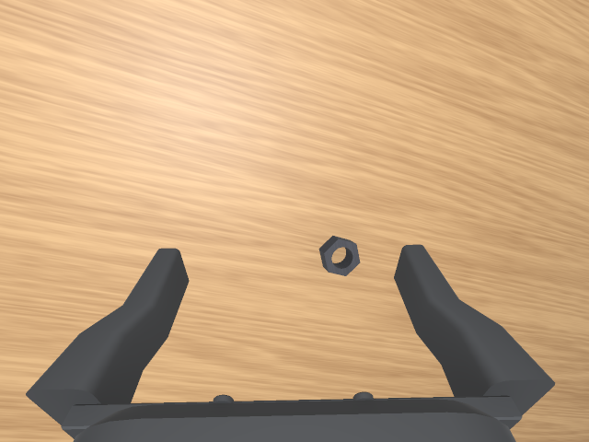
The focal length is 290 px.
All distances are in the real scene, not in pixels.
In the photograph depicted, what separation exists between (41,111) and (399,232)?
25.7cm

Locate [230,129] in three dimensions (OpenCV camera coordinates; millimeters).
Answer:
(-44, -62, 197)

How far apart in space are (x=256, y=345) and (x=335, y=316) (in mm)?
67

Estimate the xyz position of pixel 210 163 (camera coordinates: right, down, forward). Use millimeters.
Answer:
(-58, -39, 198)

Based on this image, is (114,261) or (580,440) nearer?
(114,261)

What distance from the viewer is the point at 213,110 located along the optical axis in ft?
0.63

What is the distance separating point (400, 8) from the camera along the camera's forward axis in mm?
207

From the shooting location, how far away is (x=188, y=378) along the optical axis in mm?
219

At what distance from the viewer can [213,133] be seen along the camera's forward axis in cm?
19.5

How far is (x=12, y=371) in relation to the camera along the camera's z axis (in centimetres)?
19.4

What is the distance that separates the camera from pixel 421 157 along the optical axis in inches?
8.97

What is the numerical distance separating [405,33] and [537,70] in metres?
0.12

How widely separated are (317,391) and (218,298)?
11.8 centimetres

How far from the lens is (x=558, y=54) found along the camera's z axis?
0.778ft

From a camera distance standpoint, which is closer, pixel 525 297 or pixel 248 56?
pixel 248 56

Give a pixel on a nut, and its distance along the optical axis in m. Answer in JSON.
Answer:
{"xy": [347, 261], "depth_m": 0.222}

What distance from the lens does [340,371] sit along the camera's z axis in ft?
0.80

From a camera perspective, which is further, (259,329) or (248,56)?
(259,329)
